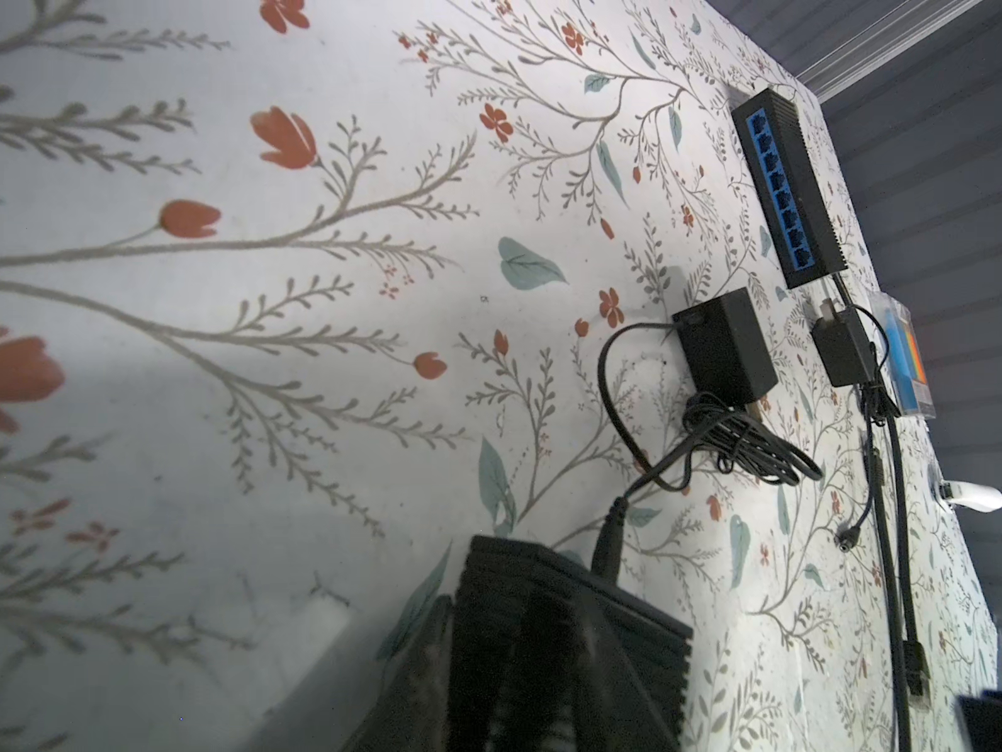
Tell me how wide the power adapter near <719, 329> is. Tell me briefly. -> Approximately 3.9 cm.
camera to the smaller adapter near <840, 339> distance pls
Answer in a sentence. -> It's roughly 33.2 cm from the lens.
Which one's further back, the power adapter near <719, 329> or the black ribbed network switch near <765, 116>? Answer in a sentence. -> That would be the black ribbed network switch.
